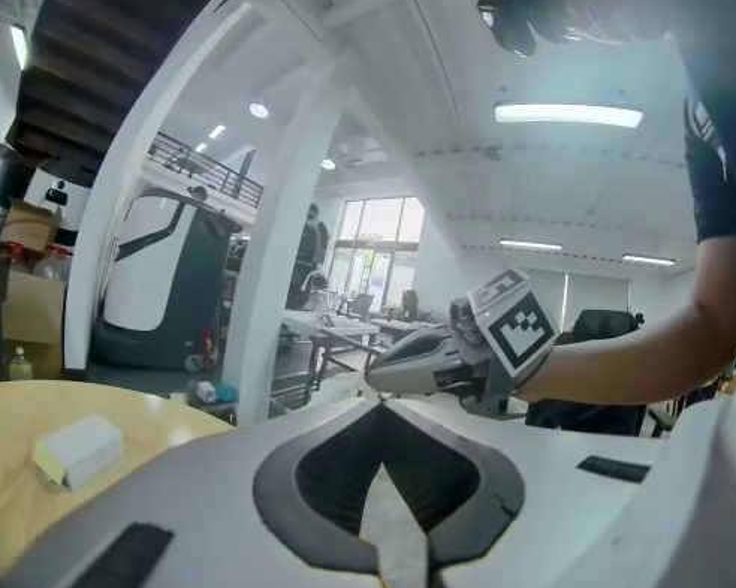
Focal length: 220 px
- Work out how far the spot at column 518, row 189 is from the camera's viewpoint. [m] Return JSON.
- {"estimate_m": 2.741}
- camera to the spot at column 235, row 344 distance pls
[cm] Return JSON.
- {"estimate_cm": 120.2}
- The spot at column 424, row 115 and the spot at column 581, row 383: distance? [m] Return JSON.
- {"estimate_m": 2.737}
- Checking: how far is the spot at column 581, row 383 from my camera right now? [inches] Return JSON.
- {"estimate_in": 6.6}
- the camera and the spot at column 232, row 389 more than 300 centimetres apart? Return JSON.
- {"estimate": false}
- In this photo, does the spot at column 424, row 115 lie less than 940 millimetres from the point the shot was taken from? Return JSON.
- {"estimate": false}
